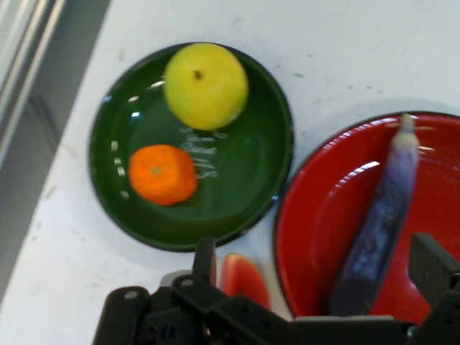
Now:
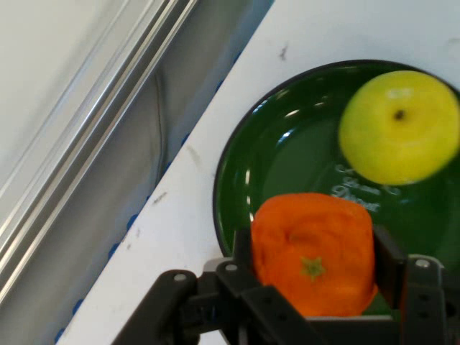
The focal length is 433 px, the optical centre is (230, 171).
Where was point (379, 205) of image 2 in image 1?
[215, 148]
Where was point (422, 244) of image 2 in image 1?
[247, 164]
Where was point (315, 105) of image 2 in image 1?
[151, 87]
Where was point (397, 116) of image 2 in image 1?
[197, 76]
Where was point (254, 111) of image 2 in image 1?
[105, 102]
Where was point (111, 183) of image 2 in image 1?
[18, 212]
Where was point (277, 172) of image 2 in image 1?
[137, 145]
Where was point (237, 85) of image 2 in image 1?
[92, 88]
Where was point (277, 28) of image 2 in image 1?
[113, 38]
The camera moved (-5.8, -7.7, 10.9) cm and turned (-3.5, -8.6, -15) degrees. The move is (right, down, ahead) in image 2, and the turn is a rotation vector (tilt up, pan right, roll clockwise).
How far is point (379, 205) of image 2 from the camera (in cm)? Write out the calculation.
Same point in image 1: (215, 148)
Lens distortion: small
With the camera's turn undone = (215, 148) rotated by (3.5, 8.6, 15) degrees = (290, 127)
Parallax in x = 290 - 379 = -89 px
Pixels from centre = 290 - 230 = 60 px
Depth = (focal length × move right - pixels from centre × move ahead) / parallax = (433 × (-5.8) - 60 × 10.9) / (-89) = (-2511.4 - 654) / (-89) = -3165.4 / (-89) = 35.6 cm
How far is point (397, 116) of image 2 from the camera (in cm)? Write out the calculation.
Same point in image 1: (197, 76)
Lens distortion: small
With the camera's turn undone = (197, 76) rotated by (3.5, 8.6, 15) degrees = (291, 51)
Parallax in x = 291 - 397 = -106 px
Pixels from centre = 291 - 230 = 61 px
Depth = (focal length × move right - pixels from centre × move ahead) / parallax = (433 × (-5.8) - 61 × 10.9) / (-106) = (-2511.4 - 664.9) / (-106) = -3176.3 / (-106) = 30.0 cm
